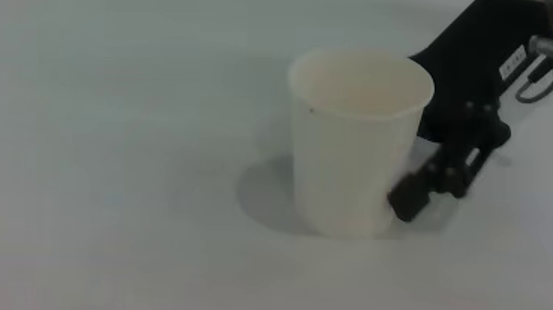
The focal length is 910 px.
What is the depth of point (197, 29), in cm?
66.9
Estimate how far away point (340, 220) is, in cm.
46.2
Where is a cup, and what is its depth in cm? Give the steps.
Location: (357, 141)
Edge pixels: (359, 50), (369, 237)
Apparent size = √((369 - 359)² + (237 - 50)²) = 187 px
Real size ≈ 9.6 cm
Distance = focal length × real size / apparent size = 910 × 9.6 / 187 = 46.7 cm
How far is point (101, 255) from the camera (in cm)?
44.7
